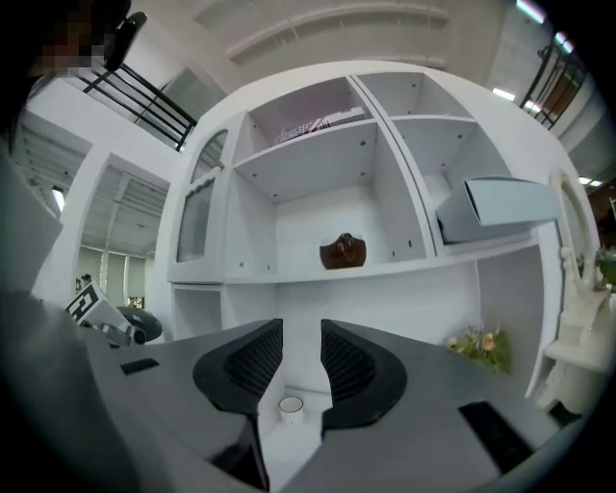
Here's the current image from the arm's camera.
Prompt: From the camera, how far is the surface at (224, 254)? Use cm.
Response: 32.0

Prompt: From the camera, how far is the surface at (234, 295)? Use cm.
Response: 32.6

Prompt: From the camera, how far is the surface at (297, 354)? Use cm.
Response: 45.5

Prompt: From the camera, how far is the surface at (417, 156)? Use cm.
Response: 33.9

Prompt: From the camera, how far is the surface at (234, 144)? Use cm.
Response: 38.8

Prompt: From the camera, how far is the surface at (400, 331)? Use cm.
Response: 36.8

